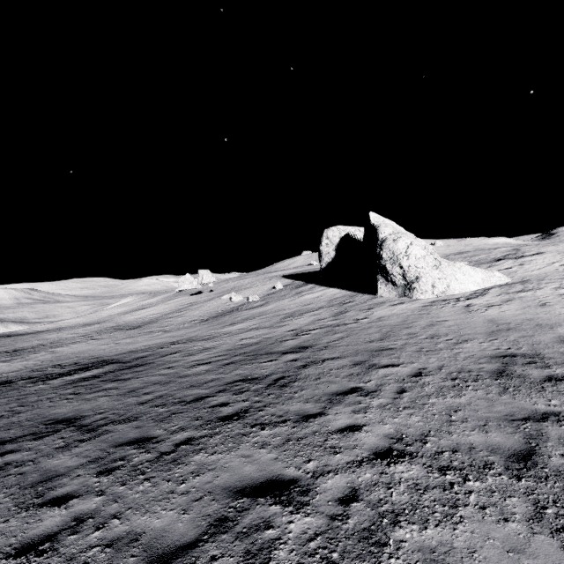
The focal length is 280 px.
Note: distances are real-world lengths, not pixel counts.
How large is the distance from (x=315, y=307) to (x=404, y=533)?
2112 centimetres

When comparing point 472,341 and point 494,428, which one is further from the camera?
point 472,341

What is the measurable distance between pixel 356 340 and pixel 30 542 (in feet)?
39.4

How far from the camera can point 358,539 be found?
3.70 metres

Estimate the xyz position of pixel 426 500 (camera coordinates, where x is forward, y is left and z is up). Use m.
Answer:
(4.19, -2.14, -3.25)

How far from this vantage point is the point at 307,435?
6.26 metres

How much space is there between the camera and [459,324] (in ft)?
44.7

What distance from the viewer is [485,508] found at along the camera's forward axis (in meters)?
3.96

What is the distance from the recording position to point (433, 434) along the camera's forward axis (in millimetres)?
5805

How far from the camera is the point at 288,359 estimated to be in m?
12.4

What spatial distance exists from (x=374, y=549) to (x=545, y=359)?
8.78 m

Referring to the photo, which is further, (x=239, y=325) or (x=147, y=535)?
(x=239, y=325)

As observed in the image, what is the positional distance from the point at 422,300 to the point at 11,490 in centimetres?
2087

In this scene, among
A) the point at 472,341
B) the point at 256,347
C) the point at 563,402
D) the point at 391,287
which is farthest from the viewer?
the point at 391,287

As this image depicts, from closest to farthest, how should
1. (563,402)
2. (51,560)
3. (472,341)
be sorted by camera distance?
(51,560), (563,402), (472,341)

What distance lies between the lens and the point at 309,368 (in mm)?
10727

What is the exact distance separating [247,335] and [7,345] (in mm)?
48877

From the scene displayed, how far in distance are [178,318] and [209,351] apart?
24.8 m

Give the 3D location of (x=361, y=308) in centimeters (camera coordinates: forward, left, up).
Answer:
(2052, -580, -196)

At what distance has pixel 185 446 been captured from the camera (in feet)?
21.4

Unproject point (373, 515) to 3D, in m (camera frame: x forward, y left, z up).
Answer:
(4.04, -1.31, -3.35)

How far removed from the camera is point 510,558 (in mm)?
3264
